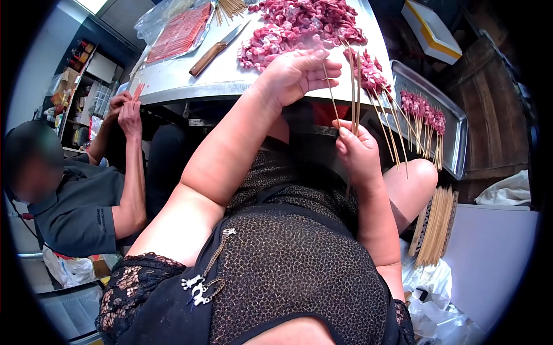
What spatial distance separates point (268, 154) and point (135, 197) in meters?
0.368

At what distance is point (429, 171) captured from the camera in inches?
11.08

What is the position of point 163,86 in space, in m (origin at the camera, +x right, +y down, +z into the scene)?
(-0.325, -0.238, 0.410)

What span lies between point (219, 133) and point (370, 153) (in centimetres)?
24.5

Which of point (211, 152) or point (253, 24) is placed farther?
point (253, 24)

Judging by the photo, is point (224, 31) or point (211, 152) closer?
point (211, 152)

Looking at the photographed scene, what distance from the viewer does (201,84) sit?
0.377m

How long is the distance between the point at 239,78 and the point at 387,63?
348 mm

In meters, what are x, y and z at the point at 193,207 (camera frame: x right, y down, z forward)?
(-0.110, 0.055, 0.219)

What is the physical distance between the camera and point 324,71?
0.250 m

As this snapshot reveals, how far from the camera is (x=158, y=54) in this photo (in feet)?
1.393

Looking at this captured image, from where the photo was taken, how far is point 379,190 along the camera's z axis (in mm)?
265

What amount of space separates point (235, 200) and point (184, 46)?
48.9cm

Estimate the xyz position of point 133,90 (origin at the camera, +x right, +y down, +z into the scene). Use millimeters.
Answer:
(-508, -274, 442)

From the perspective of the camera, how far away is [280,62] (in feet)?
0.752

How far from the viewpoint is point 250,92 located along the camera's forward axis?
0.244 metres

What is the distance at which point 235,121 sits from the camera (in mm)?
249

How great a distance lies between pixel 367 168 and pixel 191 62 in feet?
1.674

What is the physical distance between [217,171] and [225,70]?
26.6cm

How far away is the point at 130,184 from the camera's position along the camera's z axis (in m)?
0.351
